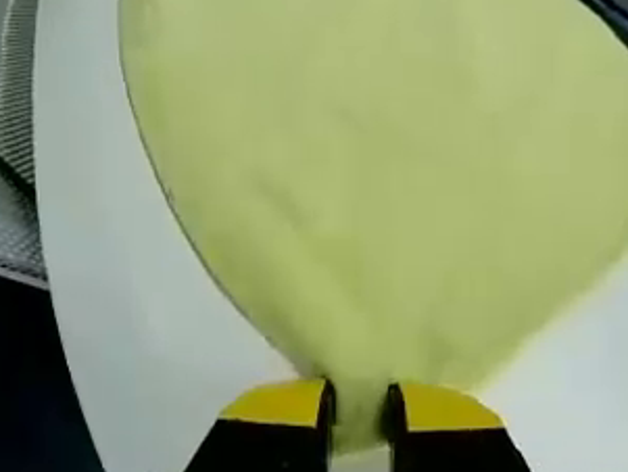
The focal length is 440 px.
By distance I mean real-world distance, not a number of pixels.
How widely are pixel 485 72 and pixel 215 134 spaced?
0.11 meters

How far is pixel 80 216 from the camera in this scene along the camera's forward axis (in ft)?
0.48

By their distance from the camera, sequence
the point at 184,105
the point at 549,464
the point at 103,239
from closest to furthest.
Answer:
the point at 549,464, the point at 103,239, the point at 184,105

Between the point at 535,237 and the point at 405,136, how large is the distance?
5.9 centimetres

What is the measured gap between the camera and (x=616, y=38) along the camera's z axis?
0.583ft

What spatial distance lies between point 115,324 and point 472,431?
0.11 m

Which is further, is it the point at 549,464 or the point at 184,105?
the point at 184,105

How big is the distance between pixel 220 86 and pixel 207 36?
0.03 meters

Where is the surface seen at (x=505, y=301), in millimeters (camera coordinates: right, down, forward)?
(59, 22, 129)

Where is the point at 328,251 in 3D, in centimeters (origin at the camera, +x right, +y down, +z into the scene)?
(0.5, 0.5, 13.9)

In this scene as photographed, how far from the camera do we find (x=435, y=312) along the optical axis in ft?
0.42

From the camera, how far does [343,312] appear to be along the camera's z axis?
13.1cm

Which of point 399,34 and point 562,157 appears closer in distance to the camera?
point 562,157

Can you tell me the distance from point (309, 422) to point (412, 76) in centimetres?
13.5

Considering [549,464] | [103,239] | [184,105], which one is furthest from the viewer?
[184,105]

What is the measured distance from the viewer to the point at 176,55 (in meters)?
0.18

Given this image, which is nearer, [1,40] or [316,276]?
[316,276]

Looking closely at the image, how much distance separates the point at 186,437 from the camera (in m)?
0.12

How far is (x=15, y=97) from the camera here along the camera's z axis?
0.588ft

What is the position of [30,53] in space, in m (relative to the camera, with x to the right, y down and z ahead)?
(-0.167, -0.097, 0.201)

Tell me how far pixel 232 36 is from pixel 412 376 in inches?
6.10

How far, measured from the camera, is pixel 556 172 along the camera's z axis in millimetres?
146

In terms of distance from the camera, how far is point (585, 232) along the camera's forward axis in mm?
136
